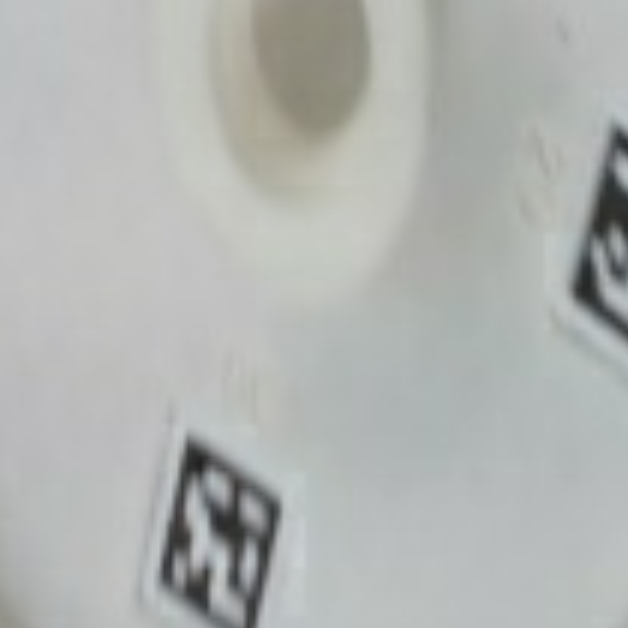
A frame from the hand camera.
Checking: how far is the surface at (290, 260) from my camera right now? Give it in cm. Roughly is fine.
15 centimetres
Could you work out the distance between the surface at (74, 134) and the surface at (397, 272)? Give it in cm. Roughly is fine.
6 centimetres
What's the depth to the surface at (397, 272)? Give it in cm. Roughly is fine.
18 centimetres
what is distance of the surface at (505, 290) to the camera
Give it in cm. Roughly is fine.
17 centimetres
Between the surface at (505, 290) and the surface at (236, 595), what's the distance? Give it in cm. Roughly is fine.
6 centimetres
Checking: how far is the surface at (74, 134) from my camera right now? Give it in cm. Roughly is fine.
18 centimetres
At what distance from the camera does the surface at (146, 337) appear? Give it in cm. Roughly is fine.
19 centimetres
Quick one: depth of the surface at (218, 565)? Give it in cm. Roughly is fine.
19 centimetres
